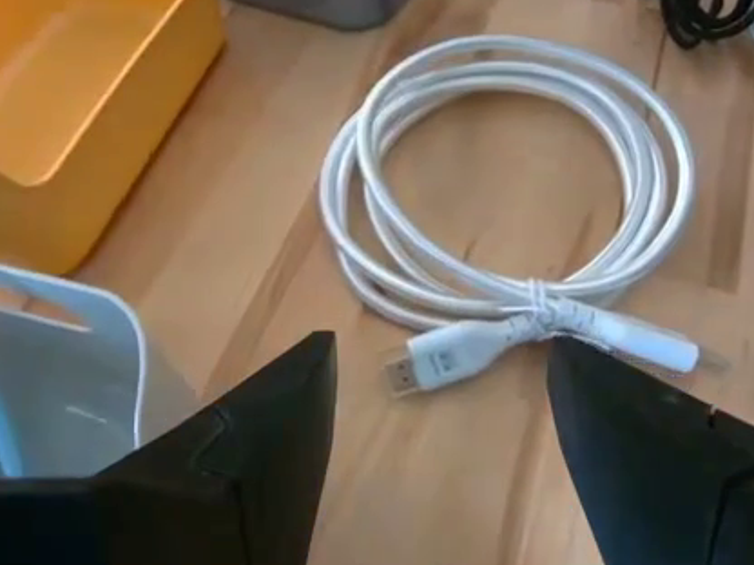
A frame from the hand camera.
To point the jaws dead-on at the orange bin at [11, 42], how much should they move horizontally and vertically in the gripper's frame? A rough figure will do.
=> Left 224 millimeters, then up 57 millimeters.
